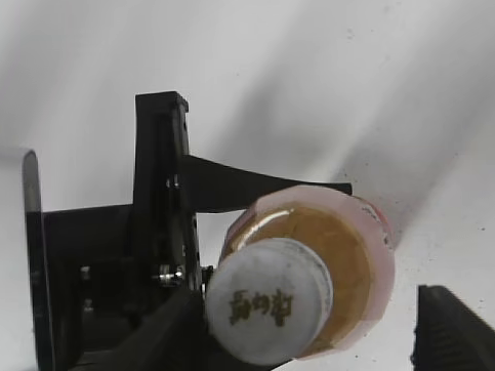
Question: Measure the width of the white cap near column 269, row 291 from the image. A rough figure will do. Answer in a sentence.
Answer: A gripper closing on the white cap near column 269, row 291 needs an opening of about 1 in.

